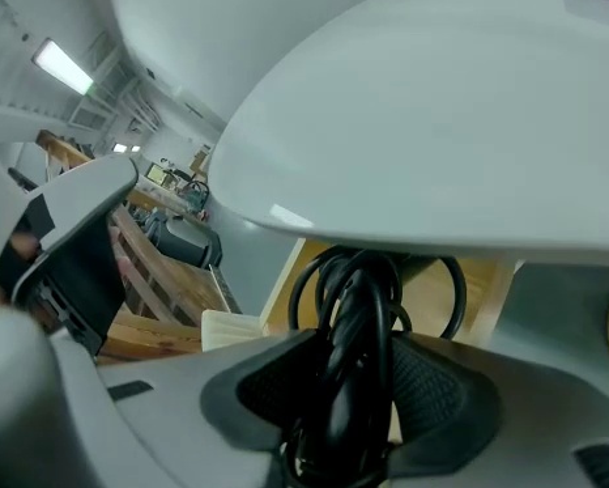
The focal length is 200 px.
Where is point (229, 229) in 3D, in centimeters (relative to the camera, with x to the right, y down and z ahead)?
(-82.1, -14.9, 215.7)

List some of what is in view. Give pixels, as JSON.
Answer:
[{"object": "white round table", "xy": [478, 114]}]

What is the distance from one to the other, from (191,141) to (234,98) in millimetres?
4093

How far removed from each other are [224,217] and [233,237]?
569mm

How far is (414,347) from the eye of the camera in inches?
3.01

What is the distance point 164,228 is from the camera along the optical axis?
5.285ft

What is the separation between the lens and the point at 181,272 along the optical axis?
1418mm

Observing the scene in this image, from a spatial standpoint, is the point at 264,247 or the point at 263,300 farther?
the point at 264,247

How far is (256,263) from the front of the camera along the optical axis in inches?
59.97

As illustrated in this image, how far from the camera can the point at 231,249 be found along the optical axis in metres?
1.906

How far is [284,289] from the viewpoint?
0.248 meters

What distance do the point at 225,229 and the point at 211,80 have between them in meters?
1.478

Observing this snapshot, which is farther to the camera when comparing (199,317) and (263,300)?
(263,300)

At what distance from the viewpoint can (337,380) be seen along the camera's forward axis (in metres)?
0.093

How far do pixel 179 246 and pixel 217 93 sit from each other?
138.2 centimetres

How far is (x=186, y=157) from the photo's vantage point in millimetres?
4575

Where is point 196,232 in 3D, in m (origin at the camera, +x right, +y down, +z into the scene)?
(-1.094, -0.106, 1.955)

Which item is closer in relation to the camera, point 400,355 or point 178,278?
point 400,355
